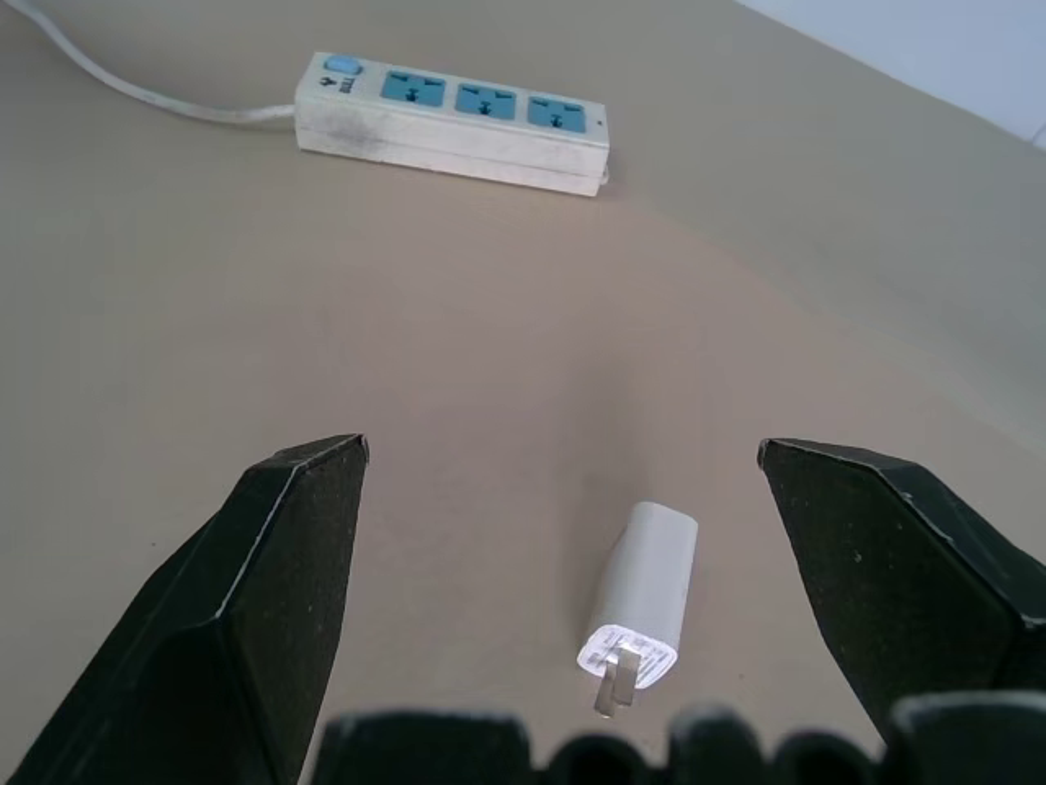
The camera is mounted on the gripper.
Question: how wide the charger at pixel x=638, y=594 is, in inches? A rough figure will do. Just the number.
Answer: 1

Question: how long is the thing, the charger at pixel x=638, y=594
Measure in inches. A rough figure will do. Just the number.
Answer: 3

Question: Depth estimate for the charger at pixel x=638, y=594, please. Measure in inches. A rough figure will do. Just the number.
Answer: 8

